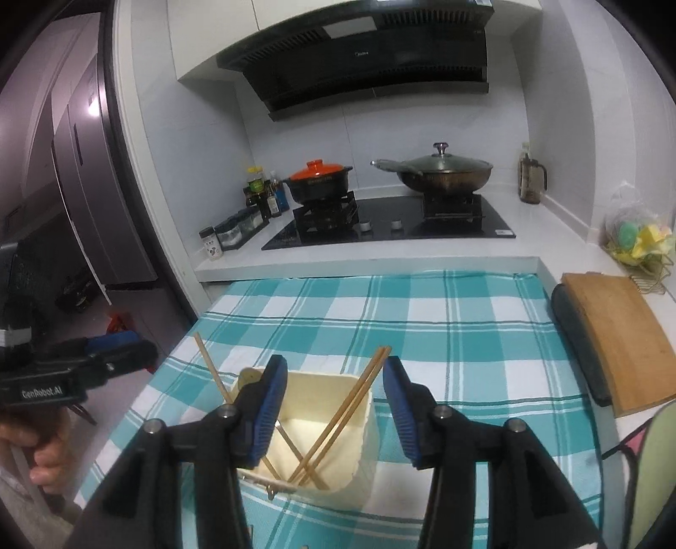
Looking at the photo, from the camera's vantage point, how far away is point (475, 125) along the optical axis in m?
0.748

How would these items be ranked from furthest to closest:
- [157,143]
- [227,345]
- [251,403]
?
[157,143], [227,345], [251,403]

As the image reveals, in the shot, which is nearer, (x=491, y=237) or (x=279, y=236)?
(x=491, y=237)

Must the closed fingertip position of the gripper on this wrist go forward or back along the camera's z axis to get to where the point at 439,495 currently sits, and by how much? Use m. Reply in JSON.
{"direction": "back", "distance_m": 0.084}

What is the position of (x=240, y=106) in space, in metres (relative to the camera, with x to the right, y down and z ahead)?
(-0.440, -0.877, 0.934)

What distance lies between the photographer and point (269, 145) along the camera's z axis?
3.390ft

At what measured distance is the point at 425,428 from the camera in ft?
0.238

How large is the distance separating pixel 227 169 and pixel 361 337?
0.899 metres

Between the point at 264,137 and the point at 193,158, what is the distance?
403 mm

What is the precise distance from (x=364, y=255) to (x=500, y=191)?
29.89 inches

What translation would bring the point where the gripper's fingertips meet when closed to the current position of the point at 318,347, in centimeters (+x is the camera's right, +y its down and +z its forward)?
(-2.8, 6.4, 33.9)

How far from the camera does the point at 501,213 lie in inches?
26.82

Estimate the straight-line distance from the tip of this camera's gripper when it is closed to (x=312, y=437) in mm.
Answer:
251

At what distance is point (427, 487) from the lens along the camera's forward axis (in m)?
0.226

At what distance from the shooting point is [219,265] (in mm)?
779

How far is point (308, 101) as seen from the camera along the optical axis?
0.799m

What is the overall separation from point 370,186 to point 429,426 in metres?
1.100

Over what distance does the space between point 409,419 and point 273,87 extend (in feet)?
3.517

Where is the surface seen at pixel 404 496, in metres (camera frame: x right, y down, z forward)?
(0.082, 0.238, 0.224)

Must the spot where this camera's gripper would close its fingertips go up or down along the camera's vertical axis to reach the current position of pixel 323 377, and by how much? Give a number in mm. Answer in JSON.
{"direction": "down", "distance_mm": 55}

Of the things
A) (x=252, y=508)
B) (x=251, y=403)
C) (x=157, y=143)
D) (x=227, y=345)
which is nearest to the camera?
(x=251, y=403)

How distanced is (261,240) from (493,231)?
738 mm

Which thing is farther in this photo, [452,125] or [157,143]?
[452,125]

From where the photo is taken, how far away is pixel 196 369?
477 mm

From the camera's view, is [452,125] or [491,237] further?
[452,125]

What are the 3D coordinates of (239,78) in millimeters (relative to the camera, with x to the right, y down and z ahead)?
(-439, -998, 846)

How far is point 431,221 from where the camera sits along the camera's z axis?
69.5 centimetres
